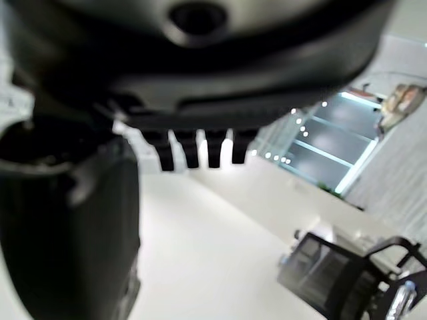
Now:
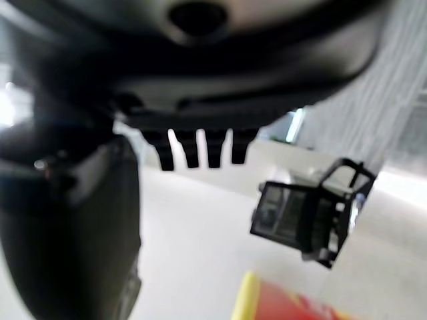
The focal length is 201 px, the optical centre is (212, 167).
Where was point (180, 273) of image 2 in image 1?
[200, 292]
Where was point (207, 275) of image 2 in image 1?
[224, 304]
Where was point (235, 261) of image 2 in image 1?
[255, 301]
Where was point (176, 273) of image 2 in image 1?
[197, 289]
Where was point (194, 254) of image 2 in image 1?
[217, 278]
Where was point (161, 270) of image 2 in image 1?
[184, 281]
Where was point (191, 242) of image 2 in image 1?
[217, 265]
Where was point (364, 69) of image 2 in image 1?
on the gripper
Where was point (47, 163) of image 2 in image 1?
on the gripper
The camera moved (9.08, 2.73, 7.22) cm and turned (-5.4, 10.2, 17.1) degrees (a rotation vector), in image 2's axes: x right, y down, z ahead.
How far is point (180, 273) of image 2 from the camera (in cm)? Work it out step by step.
Match in image 1: (200, 292)
Lens distortion: small
With the camera's turn undone = (200, 292) rotated by (5.4, -10.2, -17.1) degrees = (199, 272)
Parallax in x = 199 - 180 = 19 px
Pixels from centre = 199 - 212 = -13 px
Depth = (focal length * move right - pixels from centre * move ahead) / parallax = (201 * 9.08 - (-13) * 7.22) / 19 = (1825.08 - (-93.86)) / 19 = 1918.94 / 19 = 101.0 cm
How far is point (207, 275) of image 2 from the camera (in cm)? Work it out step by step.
Match in image 1: (224, 304)
Lens distortion: small
With the camera's turn undone = (224, 304) rotated by (5.4, -10.2, -17.1) degrees = (224, 273)
Parallax in x = 224 - 207 = 17 px
Pixels from centre = 224 - 212 = 12 px
Depth = (focal length * move right - pixels from centre * move ahead) / parallax = (201 * 9.08 - 12 * 7.22) / 17 = (1825.08 - 86.64) / 17 = 1738.44 / 17 = 102.3 cm
